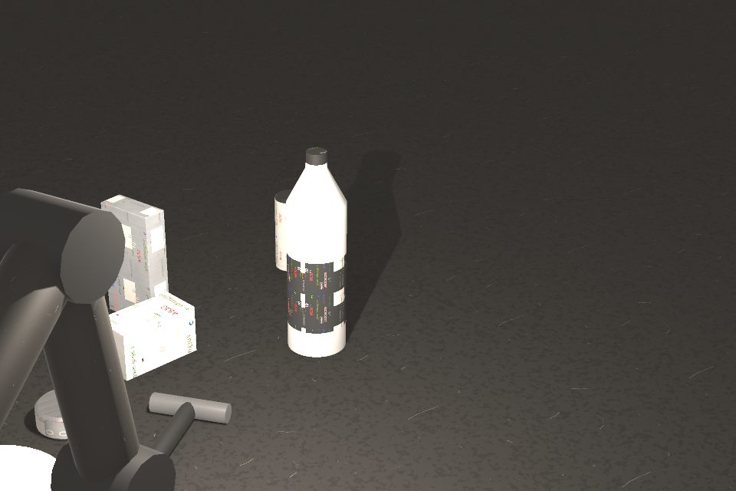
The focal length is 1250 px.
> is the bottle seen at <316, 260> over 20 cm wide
No
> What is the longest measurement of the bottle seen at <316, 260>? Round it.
32 cm
